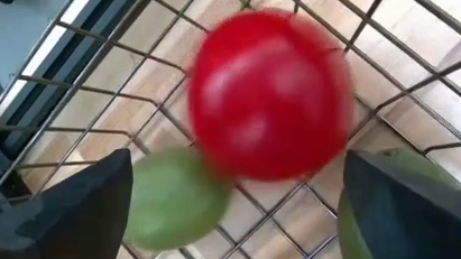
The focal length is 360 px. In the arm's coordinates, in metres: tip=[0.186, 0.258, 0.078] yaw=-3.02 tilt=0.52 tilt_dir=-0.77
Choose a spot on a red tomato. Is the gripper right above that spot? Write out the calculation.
Red tomato: at (269, 85)
Where the gripper would land: (253, 158)
Gap right in the picture ≈ 0.007 m
Gap up in the picture ≈ 0.024 m
Picture right, in the arm's axes = (cos(yaw), sin(yaw)) = (cos(-3.02), sin(-3.02)) = (-0.993, -0.121)
Picture up, in the arm's axes = (-sin(yaw), cos(yaw)) = (0.121, -0.993)
Move = gap right × picture right + gap up × picture up = 0.007 × (-0.993, -0.121) + 0.024 × (0.121, -0.993) = (-0.004, -0.025) m
Target = tip + move = (0.186, 0.258) + (-0.004, -0.025) = (0.182, 0.233) m
Length of the move = √((-0.004)² + (-0.025)²) = 0.025 m
Lined up (within 0.02 m)? 0.025 ≥ 0.02, so no
